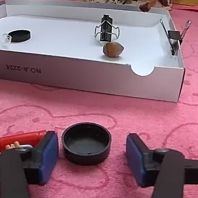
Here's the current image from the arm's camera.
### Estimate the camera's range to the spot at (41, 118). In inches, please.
About 8.1 inches

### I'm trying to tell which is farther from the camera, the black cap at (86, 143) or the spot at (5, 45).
The spot at (5, 45)

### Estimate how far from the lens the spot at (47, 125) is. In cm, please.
About 19.8 centimetres

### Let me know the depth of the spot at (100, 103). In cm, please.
About 22.5 centimetres

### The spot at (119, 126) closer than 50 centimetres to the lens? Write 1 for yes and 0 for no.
1

